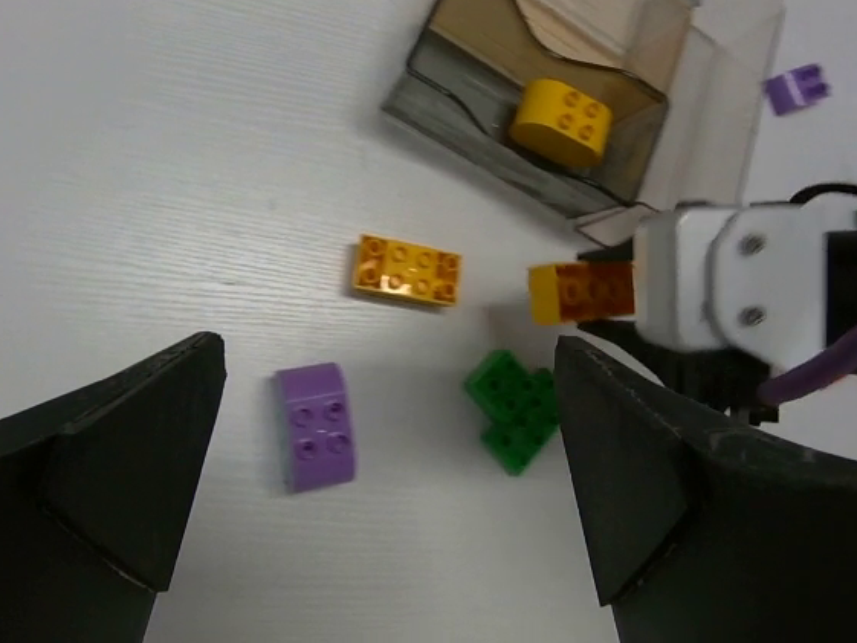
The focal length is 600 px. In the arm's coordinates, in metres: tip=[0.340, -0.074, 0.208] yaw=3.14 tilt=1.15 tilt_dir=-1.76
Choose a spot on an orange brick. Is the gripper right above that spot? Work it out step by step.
Orange brick: pixel (584, 290)
Spot straight below the gripper: (258, 388)
Gap right in the picture ≈ 0.147 m
Gap up in the picture ≈ 0.048 m
Picture right, in the arm's axes = (cos(yaw), sin(yaw)) = (cos(3.14), sin(3.14)) = (-1.000, 0.002)
Picture up, in the arm's axes = (-sin(yaw), cos(yaw)) = (-0.002, -1.000)
Move = gap right × picture right + gap up × picture up = 0.147 × (-1.000, 0.002) + 0.048 × (-0.002, -1.000) = (-0.147, -0.048) m
New position = tip + move = (0.340, -0.074) + (-0.147, -0.048) = (0.193, -0.122) m
Length of the move = √((-0.147)² + (-0.048)²) = 0.155 m
Lined up (within 0.02 m)? 0.155 ≥ 0.02, so no
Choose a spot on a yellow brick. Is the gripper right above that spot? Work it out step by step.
Yellow brick: pixel (561, 121)
Spot straight below the gripper: (258, 388)
Gap right in the picture ≈ 0.166 m
Gap up in the picture ≈ 0.164 m
Picture right, in the arm's axes = (cos(yaw), sin(yaw)) = (cos(3.14), sin(3.14)) = (-1.000, 0.002)
Picture up, in the arm's axes = (-sin(yaw), cos(yaw)) = (-0.002, -1.000)
Move = gap right × picture right + gap up × picture up = 0.166 × (-1.000, 0.002) + 0.164 × (-0.002, -1.000) = (-0.166, -0.164) m
New position = tip + move = (0.340, -0.074) + (-0.166, -0.164) = (0.174, -0.238) m
Length of the move = √((-0.166)² + (-0.164)²) = 0.233 m
Lined up (within 0.02 m)? 0.233 ≥ 0.02, so no
